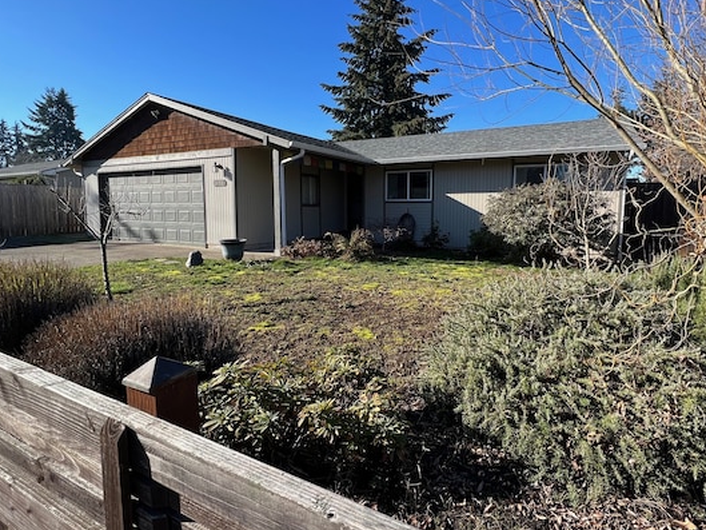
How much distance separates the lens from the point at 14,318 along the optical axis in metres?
3.75

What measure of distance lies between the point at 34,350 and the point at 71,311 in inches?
34.3

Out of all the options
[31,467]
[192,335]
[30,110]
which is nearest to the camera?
[31,467]

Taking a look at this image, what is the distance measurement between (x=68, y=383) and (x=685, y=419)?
2541mm

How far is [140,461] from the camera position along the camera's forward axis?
1183 millimetres

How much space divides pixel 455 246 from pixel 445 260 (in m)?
2.54

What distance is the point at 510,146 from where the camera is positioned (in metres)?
11.6

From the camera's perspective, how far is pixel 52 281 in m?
4.19

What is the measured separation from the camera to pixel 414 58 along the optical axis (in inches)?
89.0

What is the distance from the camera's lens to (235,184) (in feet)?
38.5

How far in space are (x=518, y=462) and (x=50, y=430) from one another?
2128 mm

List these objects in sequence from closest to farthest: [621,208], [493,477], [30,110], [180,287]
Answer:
1. [493,477]
2. [180,287]
3. [621,208]
4. [30,110]

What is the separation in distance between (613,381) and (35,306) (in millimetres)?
4597

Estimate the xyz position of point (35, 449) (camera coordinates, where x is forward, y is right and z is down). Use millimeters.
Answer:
(1575, -1132, 654)

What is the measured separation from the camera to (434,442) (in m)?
2.48

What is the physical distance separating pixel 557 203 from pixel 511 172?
10.5ft

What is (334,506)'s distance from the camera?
829 mm

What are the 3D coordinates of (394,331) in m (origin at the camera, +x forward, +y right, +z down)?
(4.61, 0.47, 0.73)

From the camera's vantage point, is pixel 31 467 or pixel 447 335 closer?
pixel 31 467

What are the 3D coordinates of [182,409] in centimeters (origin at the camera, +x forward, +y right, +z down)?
(148, -58, 49)

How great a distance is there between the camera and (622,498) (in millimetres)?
1969

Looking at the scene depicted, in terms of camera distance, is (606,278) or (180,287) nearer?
(606,278)

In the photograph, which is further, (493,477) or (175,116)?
(175,116)
